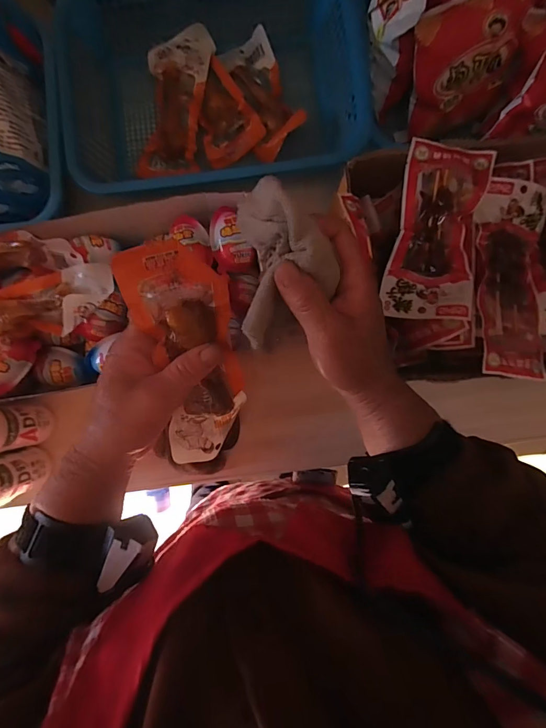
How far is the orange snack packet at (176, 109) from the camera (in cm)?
49.3
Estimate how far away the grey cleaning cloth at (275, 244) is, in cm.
25.8
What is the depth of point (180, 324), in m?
0.299
